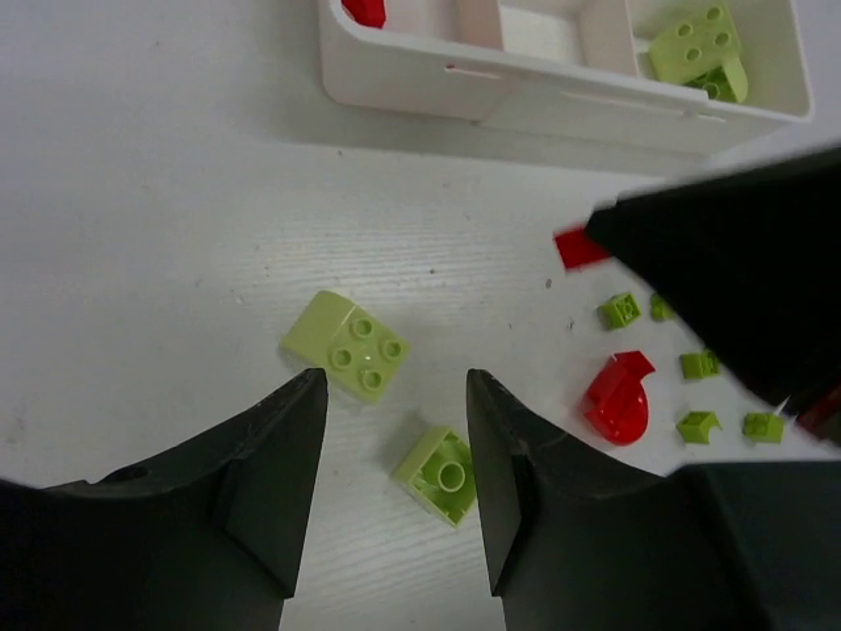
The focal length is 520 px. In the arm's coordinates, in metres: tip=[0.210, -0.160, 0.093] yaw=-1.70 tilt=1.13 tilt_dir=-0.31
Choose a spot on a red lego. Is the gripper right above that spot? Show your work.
Red lego: pixel (618, 413)
Going straight down, the gripper lands at: (346, 394)
Gap right in the picture ≈ 0.146 m
Gap up in the picture ≈ -0.007 m
Picture right, in the arm's axes = (cos(yaw), sin(yaw)) = (cos(-1.70), sin(-1.70)) = (-0.129, -0.992)
Picture up, in the arm's axes = (-sin(yaw), cos(yaw)) = (0.992, -0.129)
Move = gap right · picture right + gap up · picture up = 0.146 · (-0.129, -0.992) + (-0.007) · (0.992, -0.129) = (-0.026, -0.144) m
Goal = tip + move = (0.210, -0.160) + (-0.026, -0.144) = (0.184, -0.304) m
Length of the move = √((-0.026)² + (-0.144)²) = 0.146 m
Lined up (within 0.02 m)? 0.146 ≥ 0.02, so no
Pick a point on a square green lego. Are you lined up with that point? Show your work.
Square green lego: pixel (334, 334)
Going straight down, the gripper lands at: (346, 394)
Gap right in the picture ≈ -0.006 m
Gap up in the picture ≈ 0.025 m
Picture right, in the arm's axes = (cos(yaw), sin(yaw)) = (cos(-1.70), sin(-1.70)) = (-0.129, -0.992)
Picture up, in the arm's axes = (-sin(yaw), cos(yaw)) = (0.992, -0.129)
Move = gap right · picture right + gap up · picture up = -0.006 · (-0.129, -0.992) + 0.025 · (0.992, -0.129) = (0.026, 0.003) m
Goal = tip + move = (0.210, -0.160) + (0.026, 0.003) = (0.236, -0.157) m
Length of the move = √(0.026² + 0.003²) = 0.026 m
Lined up (within 0.02 m)? 0.026 ≥ 0.02, so no
